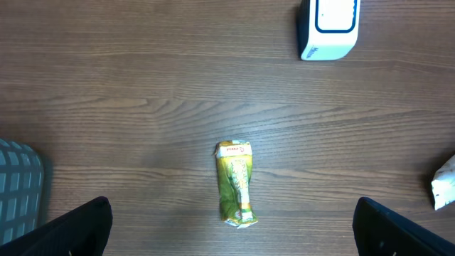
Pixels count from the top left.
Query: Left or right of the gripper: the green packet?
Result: right
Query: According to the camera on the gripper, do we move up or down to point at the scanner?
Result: up
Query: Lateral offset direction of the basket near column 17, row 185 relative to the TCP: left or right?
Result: left
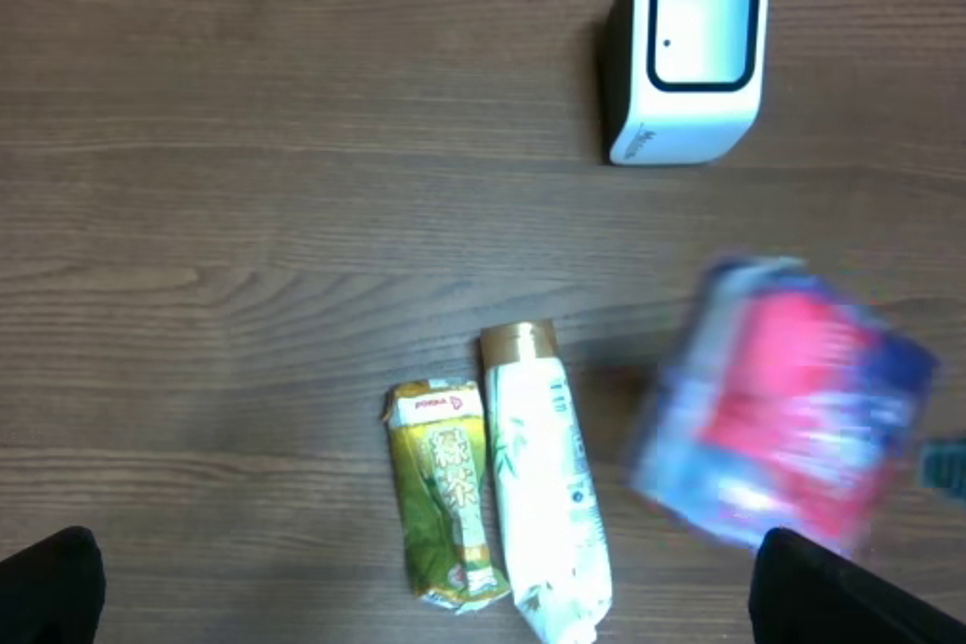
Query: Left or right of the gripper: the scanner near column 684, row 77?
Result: right
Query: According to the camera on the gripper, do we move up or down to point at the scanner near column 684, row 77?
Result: up
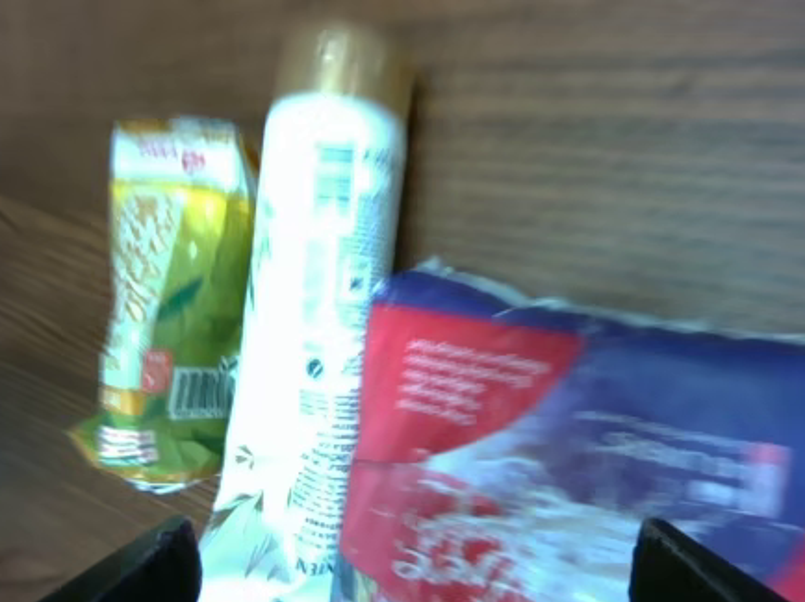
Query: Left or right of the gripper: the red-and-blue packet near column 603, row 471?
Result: right
